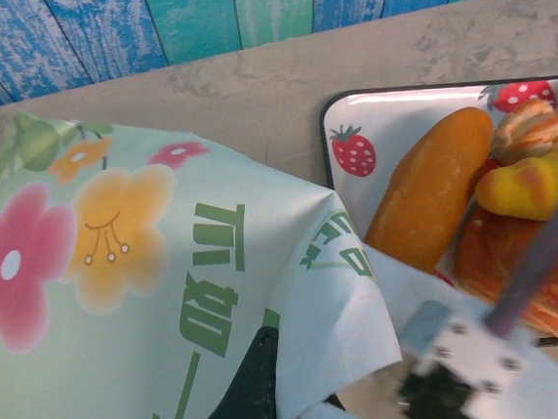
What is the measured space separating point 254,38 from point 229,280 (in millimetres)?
417

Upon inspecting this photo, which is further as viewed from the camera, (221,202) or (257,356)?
(221,202)

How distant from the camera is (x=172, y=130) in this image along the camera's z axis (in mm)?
411

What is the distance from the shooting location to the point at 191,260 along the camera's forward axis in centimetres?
14.7

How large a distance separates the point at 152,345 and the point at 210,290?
0.104ft

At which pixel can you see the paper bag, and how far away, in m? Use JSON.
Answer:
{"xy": [110, 272], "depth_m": 0.158}

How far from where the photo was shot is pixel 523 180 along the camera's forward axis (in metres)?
0.281

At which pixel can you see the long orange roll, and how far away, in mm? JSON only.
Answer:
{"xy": [427, 189], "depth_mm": 296}

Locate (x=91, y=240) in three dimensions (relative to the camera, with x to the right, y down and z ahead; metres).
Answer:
(-0.082, 0.014, 0.166)

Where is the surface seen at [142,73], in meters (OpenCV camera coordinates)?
(-0.163, -0.162, 0.455)

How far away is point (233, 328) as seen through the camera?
132mm

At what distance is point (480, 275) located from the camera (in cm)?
29.4

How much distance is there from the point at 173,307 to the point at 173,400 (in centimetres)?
3.3

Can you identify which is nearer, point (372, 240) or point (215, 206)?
point (215, 206)

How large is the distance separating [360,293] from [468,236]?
264mm

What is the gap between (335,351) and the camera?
7.2 cm

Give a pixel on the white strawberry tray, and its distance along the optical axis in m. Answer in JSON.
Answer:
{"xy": [346, 116], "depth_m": 0.400}

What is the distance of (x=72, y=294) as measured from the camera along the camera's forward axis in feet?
0.528

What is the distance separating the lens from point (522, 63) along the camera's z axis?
0.436 metres

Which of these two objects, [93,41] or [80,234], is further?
[93,41]
